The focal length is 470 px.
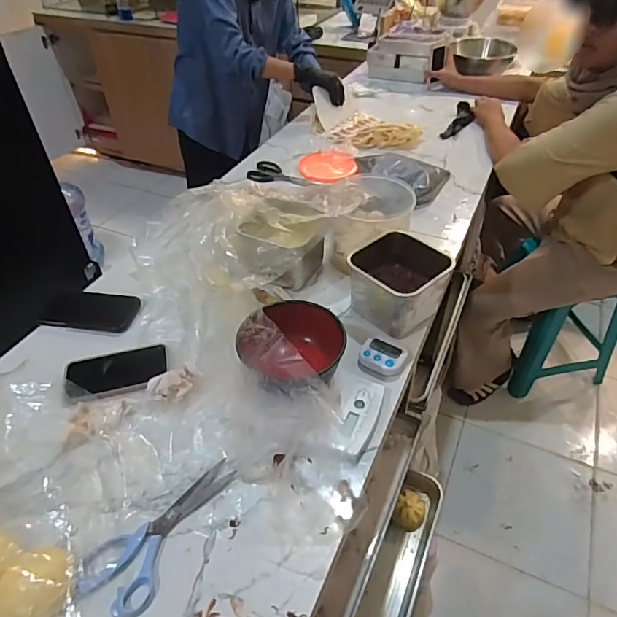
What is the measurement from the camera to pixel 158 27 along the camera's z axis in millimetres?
2342

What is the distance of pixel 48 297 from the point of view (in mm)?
1623

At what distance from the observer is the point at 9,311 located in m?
1.53

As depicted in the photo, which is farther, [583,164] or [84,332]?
[583,164]

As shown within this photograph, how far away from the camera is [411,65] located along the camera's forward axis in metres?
1.62

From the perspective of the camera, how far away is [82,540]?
532mm

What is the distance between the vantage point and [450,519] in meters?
1.41

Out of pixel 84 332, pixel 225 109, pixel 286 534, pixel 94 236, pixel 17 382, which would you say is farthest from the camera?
pixel 94 236

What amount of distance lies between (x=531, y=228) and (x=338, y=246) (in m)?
0.99

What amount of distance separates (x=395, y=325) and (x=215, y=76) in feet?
3.53

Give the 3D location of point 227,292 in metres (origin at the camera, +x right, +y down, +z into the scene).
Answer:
(-0.123, -0.024, 0.716)

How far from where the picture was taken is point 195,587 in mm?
509

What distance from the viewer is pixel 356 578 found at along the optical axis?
2.187 feet

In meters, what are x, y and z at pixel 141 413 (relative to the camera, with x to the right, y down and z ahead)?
(-0.232, 0.145, 0.654)

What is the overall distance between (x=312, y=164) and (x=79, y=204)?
1393 millimetres

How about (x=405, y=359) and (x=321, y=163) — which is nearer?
(x=405, y=359)

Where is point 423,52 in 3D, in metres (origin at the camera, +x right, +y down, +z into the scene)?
(0.388, -0.867, 1.592)

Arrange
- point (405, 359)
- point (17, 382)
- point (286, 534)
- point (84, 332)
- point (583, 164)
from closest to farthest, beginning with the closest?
point (286, 534)
point (17, 382)
point (405, 359)
point (84, 332)
point (583, 164)

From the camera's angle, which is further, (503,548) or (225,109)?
(225,109)

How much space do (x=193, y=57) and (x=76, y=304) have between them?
3.037 ft

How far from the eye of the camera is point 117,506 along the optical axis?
564mm

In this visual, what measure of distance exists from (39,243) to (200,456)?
1.26m

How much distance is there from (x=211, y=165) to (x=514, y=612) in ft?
5.18
